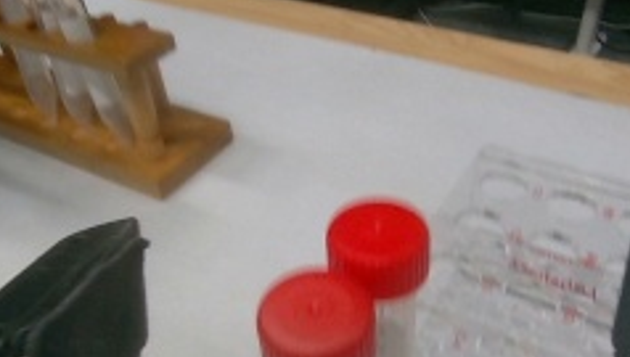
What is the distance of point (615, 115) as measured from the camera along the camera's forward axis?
36.2cm

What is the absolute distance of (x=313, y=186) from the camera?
0.33 meters

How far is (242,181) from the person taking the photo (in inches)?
13.23

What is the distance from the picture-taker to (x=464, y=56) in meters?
0.48

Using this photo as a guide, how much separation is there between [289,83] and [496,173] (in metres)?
0.24

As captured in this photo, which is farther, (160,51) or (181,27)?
(181,27)

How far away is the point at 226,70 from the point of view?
1.459 feet

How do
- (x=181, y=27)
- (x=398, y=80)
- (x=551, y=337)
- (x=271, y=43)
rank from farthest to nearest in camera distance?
(x=181, y=27) > (x=271, y=43) > (x=398, y=80) > (x=551, y=337)

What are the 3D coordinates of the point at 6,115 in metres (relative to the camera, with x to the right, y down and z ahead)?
(-0.205, -0.042, 0.387)

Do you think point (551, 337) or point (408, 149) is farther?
point (408, 149)

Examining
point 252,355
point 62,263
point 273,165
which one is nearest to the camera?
point 62,263

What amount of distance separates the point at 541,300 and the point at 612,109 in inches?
9.71

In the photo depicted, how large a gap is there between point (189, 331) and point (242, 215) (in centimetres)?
7.8

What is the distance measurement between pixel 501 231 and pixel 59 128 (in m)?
0.29

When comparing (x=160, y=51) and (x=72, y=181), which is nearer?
(x=160, y=51)

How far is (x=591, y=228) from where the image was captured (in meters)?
0.19

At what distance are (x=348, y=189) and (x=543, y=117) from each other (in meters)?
0.14

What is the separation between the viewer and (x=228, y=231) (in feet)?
0.99

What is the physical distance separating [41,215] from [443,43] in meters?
0.34

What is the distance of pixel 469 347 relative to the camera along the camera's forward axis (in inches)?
6.26

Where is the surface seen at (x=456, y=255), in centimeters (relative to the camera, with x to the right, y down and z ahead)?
(4.6, 2.5, 18.7)

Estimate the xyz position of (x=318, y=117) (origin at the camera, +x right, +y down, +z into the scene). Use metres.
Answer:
(0.003, -0.040, 0.383)

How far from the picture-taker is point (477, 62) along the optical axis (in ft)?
1.54
